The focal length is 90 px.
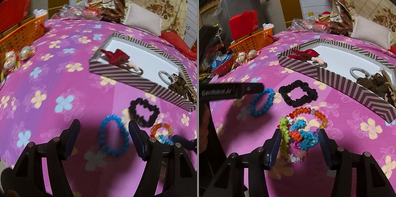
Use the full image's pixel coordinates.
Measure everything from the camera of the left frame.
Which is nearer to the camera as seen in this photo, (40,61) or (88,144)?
(88,144)

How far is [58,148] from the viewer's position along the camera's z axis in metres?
0.067

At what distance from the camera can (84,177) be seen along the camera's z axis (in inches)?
4.06

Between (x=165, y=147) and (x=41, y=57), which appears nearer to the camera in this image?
(x=165, y=147)

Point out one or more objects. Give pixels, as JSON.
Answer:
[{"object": "blue bead bracelet", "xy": [112, 136]}]

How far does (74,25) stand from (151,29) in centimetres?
69.6

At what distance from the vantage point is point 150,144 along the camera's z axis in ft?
0.215

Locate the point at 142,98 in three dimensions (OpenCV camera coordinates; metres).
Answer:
(0.094, 0.000, 0.187)

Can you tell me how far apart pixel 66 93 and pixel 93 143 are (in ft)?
0.346

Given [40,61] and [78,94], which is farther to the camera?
[40,61]

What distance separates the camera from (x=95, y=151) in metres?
0.128

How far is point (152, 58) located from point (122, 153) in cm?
33.2

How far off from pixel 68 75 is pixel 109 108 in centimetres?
11.8

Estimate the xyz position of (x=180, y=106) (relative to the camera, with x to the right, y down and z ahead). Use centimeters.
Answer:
(22.2, 2.2, 18.0)

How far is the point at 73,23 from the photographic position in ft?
1.456

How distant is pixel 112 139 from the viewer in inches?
5.50

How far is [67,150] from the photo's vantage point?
7.1 cm

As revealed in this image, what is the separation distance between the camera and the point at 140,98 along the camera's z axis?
173 millimetres
